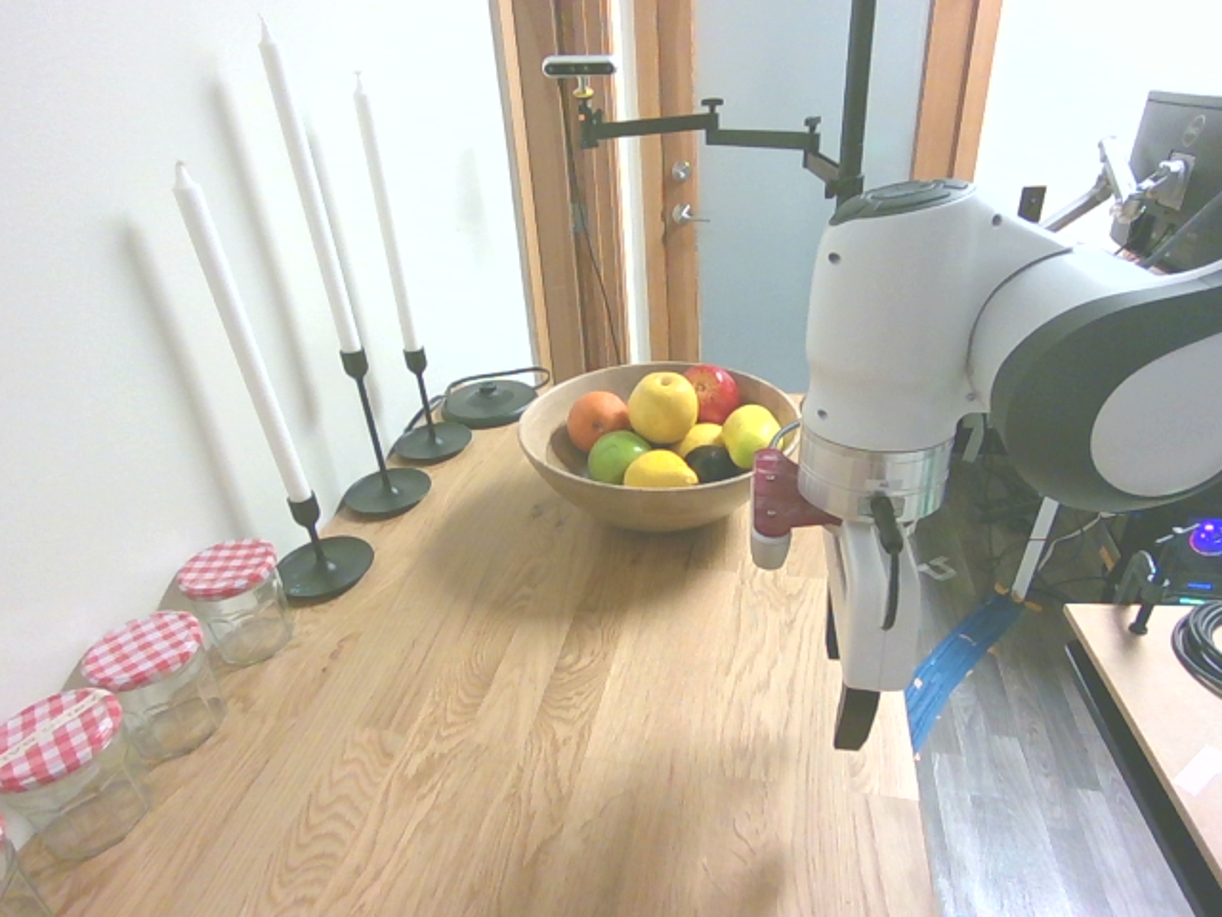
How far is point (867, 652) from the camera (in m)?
0.401
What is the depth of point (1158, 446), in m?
0.299
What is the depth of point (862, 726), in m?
0.488
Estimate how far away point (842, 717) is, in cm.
48.5
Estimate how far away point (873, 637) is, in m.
0.397
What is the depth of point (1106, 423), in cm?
30.2
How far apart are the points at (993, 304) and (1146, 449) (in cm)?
11.5
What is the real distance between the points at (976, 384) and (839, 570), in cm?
13.4
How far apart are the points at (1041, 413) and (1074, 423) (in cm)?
1.4
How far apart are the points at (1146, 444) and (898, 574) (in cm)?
12.1
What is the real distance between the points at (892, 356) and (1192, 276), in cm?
12.3
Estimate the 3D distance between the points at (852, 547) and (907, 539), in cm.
3.1
